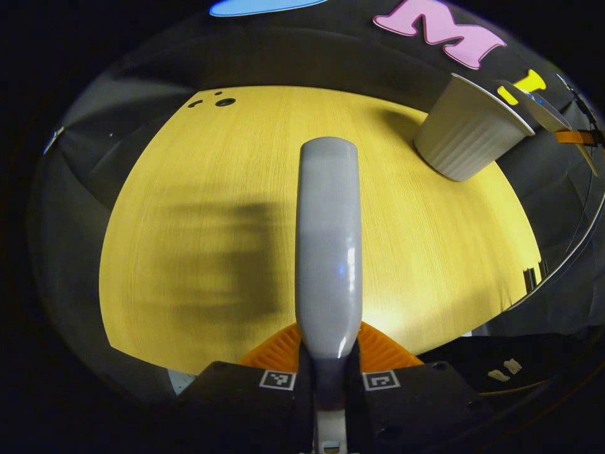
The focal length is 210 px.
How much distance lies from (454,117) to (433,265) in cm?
33.3

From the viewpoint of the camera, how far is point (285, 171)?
334 mm

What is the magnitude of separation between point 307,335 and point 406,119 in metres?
0.69

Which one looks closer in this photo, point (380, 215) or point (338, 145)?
point (338, 145)

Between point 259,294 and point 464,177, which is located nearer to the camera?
point 259,294

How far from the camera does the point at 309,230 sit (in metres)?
0.11

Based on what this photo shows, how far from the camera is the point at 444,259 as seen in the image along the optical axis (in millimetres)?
284

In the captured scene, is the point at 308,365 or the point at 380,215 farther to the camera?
the point at 380,215

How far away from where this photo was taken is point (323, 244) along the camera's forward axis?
0.341 feet

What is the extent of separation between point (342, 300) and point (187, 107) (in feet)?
2.24

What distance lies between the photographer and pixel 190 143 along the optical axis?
0.36 m

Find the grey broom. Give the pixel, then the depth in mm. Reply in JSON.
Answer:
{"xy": [329, 239], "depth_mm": 104}

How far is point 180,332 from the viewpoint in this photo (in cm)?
20.2

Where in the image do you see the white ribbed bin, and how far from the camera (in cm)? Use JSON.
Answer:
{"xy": [469, 132], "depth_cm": 24.2}

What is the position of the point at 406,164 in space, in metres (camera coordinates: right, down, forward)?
(0.223, -0.160, 0.381)

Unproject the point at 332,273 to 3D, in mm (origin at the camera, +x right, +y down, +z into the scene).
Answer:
(15, 27, 99)

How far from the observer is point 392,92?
497 millimetres

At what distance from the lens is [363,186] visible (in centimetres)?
33.5

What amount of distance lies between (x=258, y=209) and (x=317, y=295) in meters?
0.22
